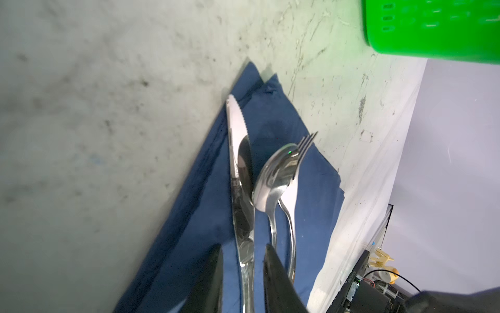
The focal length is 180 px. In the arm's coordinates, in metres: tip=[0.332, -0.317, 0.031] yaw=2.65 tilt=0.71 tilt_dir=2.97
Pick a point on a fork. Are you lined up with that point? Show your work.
Fork: at (287, 201)
Spot straight below the gripper: (235, 246)
Offset right in the picture ≈ 0.048 m
Offset up in the picture ≈ 0.010 m
Picture right, in the arm's axes = (cos(yaw), sin(yaw)) = (cos(2.65), sin(2.65)) = (-0.882, 0.472)
Picture up, in the arm's axes = (-sin(yaw), cos(yaw)) = (-0.472, -0.882)
Move = offset right × picture right + offset up × picture up = 0.048 × (-0.882, 0.472) + 0.010 × (-0.472, -0.882) = (-0.047, 0.014) m
New position = tip + move = (0.332, -0.317) + (-0.047, 0.014) = (0.285, -0.303) m
Length of the move = √((-0.047)² + 0.014²) = 0.049 m
Lined up (within 0.02 m)? 0.049 ≥ 0.02, so no
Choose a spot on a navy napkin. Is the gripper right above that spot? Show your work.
Navy napkin: at (198, 224)
Spot straight below the gripper: (235, 246)
Offset right in the picture ≈ -0.020 m
Offset up in the picture ≈ 0.022 m
Picture right, in the arm's axes = (cos(yaw), sin(yaw)) = (cos(2.65), sin(2.65)) = (-0.882, 0.472)
Picture up, in the arm's axes = (-sin(yaw), cos(yaw)) = (-0.472, -0.882)
Move = offset right × picture right + offset up × picture up = -0.020 × (-0.882, 0.472) + 0.022 × (-0.472, -0.882) = (0.007, -0.029) m
New position = tip + move = (0.332, -0.317) + (0.007, -0.029) = (0.339, -0.346) m
Length of the move = √(0.007² + (-0.029)²) = 0.030 m
Lined up (within 0.02 m)? 0.030 ≥ 0.02, so no
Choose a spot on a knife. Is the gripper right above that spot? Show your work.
Knife: at (240, 158)
Spot straight below the gripper: (235, 246)
Offset right in the picture ≈ 0.003 m
Offset up in the picture ≈ 0.049 m
Picture right, in the arm's axes = (cos(yaw), sin(yaw)) = (cos(2.65), sin(2.65)) = (-0.882, 0.472)
Picture up, in the arm's axes = (-sin(yaw), cos(yaw)) = (-0.472, -0.882)
Move = offset right × picture right + offset up × picture up = 0.003 × (-0.882, 0.472) + 0.049 × (-0.472, -0.882) = (-0.026, -0.042) m
New position = tip + move = (0.332, -0.317) + (-0.026, -0.042) = (0.306, -0.359) m
Length of the move = √((-0.026)² + (-0.042)²) = 0.049 m
Lined up (within 0.02 m)? 0.049 ≥ 0.02, so no
